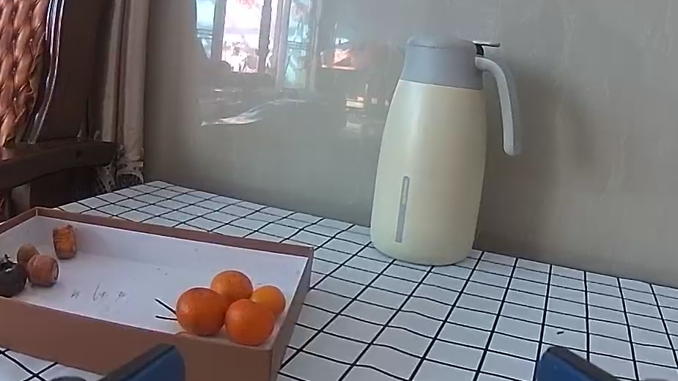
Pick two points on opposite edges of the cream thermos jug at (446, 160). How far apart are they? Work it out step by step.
True span ≈ 26.8 cm
Edges: (428, 263), (469, 40)
Span in the image = √((469 - 428)² + (263 - 40)²) = 227 px
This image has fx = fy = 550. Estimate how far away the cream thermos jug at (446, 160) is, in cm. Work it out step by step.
Distance from the camera = focal length × true span / span in the image = 550 × 26.8 / 227 = 64.9 cm
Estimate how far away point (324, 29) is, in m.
0.789
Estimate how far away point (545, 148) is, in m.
0.709
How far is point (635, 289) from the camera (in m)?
0.633
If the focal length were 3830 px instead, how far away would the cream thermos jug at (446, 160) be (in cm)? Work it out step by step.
Distance from the camera = focal length × true span / span in the image = 3830 × 26.8 / 227 = 452.2 cm
